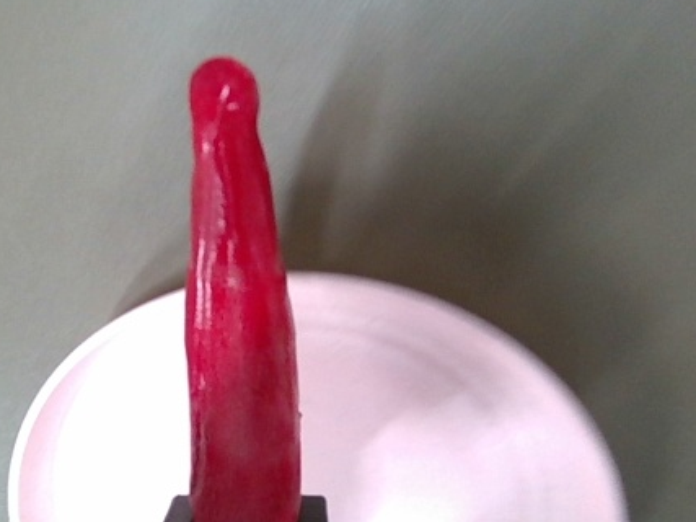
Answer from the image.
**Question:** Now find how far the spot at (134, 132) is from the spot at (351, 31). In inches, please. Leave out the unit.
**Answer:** 2.7

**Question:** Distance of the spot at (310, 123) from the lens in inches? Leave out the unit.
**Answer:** 7.1

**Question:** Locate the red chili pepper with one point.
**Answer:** (237, 369)

